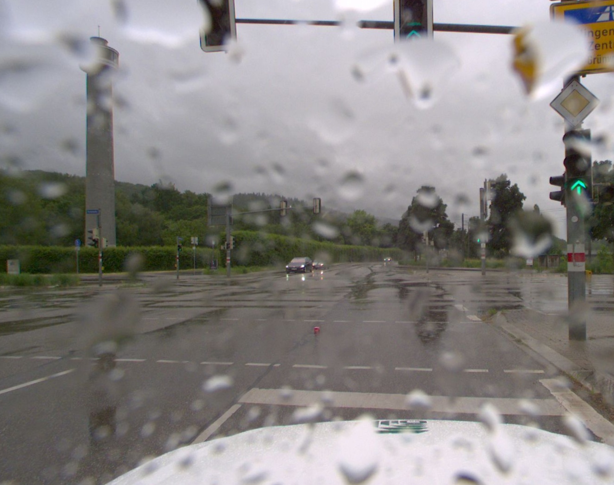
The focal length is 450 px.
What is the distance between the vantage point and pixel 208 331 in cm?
945

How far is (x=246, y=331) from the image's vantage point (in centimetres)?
915

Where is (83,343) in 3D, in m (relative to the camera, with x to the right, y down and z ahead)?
(-3.82, 1.76, 8.80)

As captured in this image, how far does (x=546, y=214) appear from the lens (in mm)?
7203

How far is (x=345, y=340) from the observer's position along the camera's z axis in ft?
25.7

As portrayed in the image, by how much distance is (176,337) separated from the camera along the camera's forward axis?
354 inches

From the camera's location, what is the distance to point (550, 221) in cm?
715

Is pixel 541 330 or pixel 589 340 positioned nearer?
pixel 589 340

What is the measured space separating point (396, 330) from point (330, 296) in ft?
25.8

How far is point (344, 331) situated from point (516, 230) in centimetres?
3950

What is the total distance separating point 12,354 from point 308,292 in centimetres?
1109

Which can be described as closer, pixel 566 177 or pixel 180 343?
pixel 566 177

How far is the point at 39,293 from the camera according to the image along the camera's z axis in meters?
24.2

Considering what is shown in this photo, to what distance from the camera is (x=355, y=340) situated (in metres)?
7.90

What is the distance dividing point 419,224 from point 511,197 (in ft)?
41.7

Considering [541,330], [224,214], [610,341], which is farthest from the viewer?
[224,214]

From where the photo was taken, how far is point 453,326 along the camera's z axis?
8654mm

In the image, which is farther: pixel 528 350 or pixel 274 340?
pixel 274 340

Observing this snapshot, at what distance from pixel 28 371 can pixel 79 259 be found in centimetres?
4589

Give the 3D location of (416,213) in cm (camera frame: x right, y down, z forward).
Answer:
(1320, -344, 5180)

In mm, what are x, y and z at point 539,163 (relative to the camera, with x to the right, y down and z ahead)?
(4060, -1359, 7287)

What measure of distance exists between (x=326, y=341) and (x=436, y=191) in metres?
48.2

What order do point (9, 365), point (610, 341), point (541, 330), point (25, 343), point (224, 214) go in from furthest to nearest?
1. point (224, 214)
2. point (25, 343)
3. point (541, 330)
4. point (9, 365)
5. point (610, 341)
